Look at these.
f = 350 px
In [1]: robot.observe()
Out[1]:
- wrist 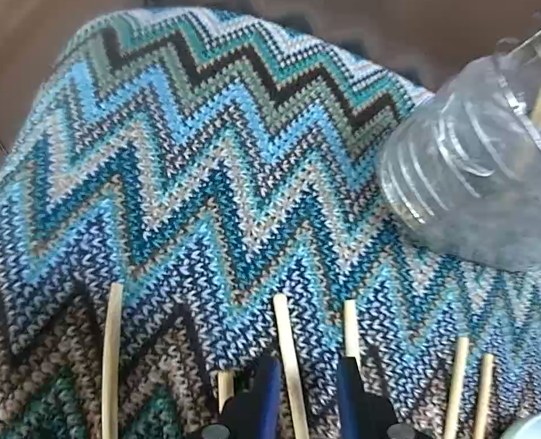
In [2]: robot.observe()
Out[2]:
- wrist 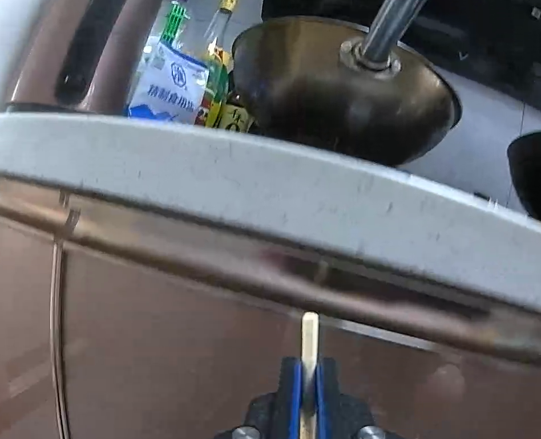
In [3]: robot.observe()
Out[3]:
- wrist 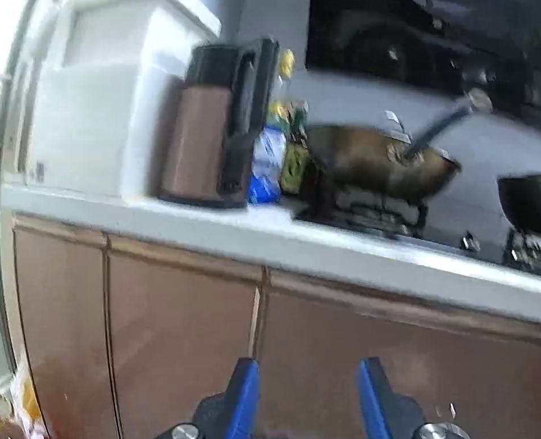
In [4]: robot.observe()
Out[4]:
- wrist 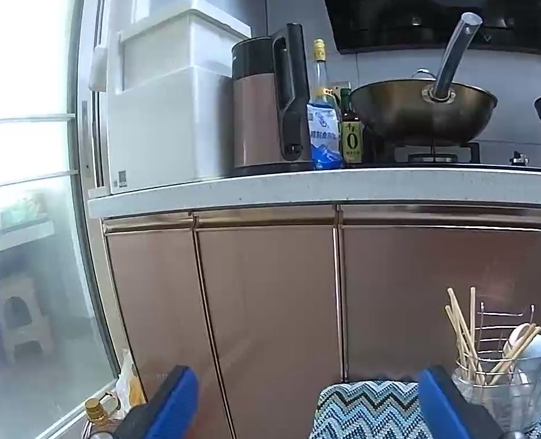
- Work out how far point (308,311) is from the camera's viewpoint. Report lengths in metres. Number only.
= 0.561
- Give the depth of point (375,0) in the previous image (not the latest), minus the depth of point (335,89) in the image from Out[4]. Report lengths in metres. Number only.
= -0.274
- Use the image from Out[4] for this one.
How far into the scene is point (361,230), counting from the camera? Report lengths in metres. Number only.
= 0.503
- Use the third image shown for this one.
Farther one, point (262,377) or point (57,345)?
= point (57,345)
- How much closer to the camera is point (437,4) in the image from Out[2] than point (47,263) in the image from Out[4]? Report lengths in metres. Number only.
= 0.255
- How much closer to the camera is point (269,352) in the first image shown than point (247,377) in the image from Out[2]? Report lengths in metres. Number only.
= 0.051
